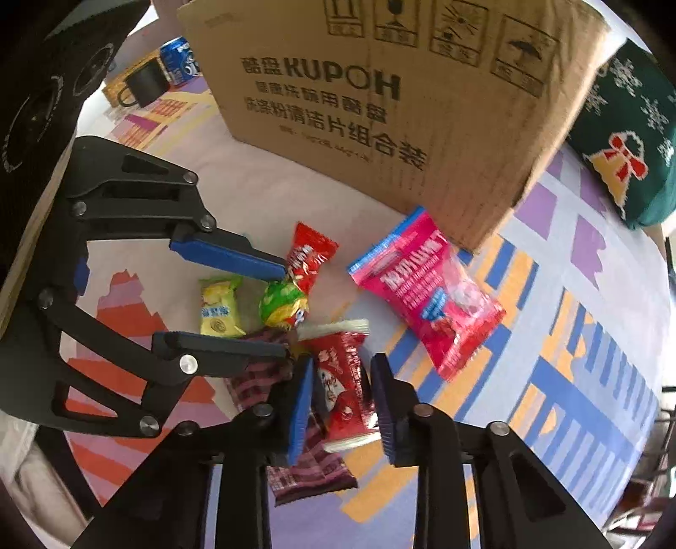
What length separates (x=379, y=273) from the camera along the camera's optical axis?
0.12 m

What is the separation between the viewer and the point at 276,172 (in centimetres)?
18.0

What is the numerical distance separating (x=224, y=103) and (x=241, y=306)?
16.0cm

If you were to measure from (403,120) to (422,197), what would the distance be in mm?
46

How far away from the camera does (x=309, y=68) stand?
88mm

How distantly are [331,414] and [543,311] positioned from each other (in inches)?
5.50

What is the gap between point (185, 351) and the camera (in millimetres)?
82

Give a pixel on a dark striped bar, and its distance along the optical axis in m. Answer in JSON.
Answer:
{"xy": [314, 473], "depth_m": 0.105}

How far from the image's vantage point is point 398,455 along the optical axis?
0.06 metres

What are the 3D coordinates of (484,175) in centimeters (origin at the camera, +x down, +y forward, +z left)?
(-4.7, 8.8, -5.8)

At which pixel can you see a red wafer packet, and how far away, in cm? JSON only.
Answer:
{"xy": [344, 380], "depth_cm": 10.8}

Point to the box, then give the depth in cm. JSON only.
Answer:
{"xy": [401, 106], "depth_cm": 8.4}

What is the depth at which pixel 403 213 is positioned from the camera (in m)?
0.15

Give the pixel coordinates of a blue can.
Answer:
(180,58)

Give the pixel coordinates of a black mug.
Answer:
[145, 84]

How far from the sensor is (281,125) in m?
0.14

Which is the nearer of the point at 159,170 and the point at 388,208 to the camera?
the point at 159,170

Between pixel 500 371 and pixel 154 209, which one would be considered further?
pixel 500 371

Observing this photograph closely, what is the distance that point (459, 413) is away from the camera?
116mm

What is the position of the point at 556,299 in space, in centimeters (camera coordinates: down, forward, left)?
(0.5, 12.9, -14.3)

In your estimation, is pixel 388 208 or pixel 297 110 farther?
pixel 388 208

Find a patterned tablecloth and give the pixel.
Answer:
[570,380]

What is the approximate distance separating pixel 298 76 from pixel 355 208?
0.09 meters
